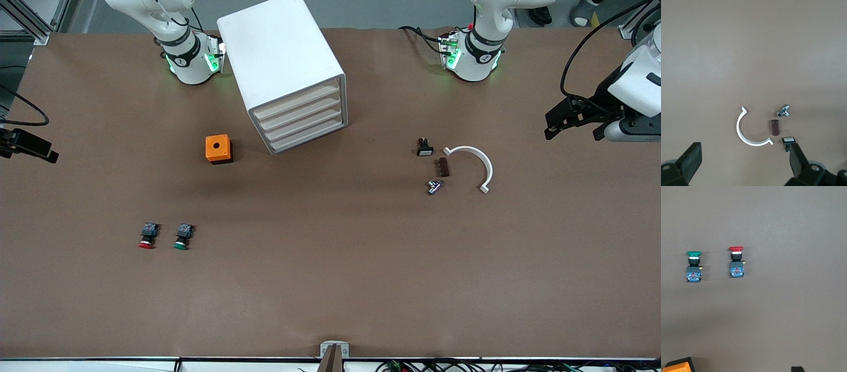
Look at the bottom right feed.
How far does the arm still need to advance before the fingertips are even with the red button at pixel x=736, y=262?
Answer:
415 millimeters
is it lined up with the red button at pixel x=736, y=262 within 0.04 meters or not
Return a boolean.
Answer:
False
